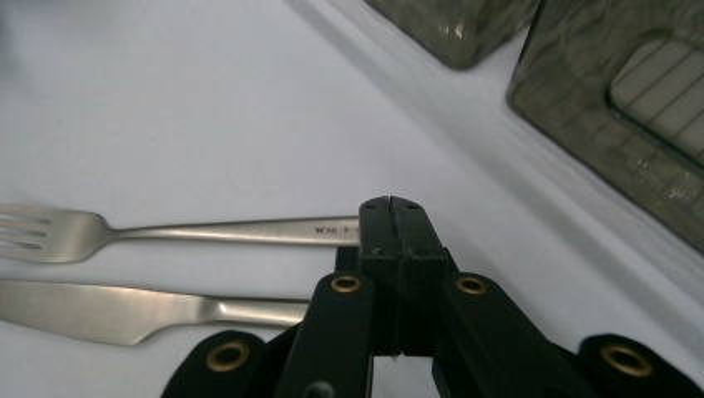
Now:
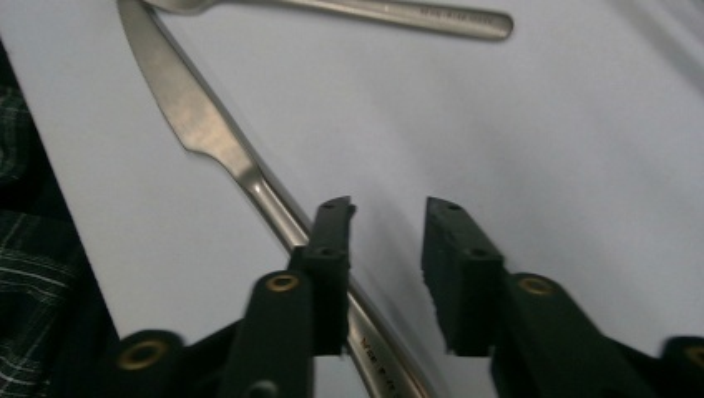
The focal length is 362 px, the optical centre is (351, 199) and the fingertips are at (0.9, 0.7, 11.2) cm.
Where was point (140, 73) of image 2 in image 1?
[32, 330]
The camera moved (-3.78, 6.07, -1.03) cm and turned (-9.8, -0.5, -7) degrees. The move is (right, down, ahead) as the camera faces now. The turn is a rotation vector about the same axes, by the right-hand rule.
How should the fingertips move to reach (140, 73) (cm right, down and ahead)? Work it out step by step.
In image 1: (32, 330)
Lens distortion: small
Without the rotation = (32, 330) rotated by (9.8, 0.5, 7) degrees = (40, 226)
Parallax in y = 226 − 73 = 153 px
Pixels from centre = 226 − 199 = 27 px
Depth = (focal length × move down − pixels from centre × move ahead) ÷ parallax = (362 × 6.07 − 27 × (-1.03)) ÷ 153 = (2197.34 − (-27.81)) ÷ 153 = 2225.15 ÷ 153 = 14.5 cm
Right of the camera = (x − centre x) × depth ÷ focal length = (140 − 351) × 14.5 ÷ 362 = -8.5 cm
Down from the camera = (y − centre y) × depth ÷ focal length = (73 − 199) × 14.5 ÷ 362 = -5.0 cm
From the fingertips = (right, down, depth) − fingertips = (-8.5, -5.0, 14.5) − (0.9, 0.7, 11.2) = (-9.4, -5.7, 3.3) cm
Between the fingers? no
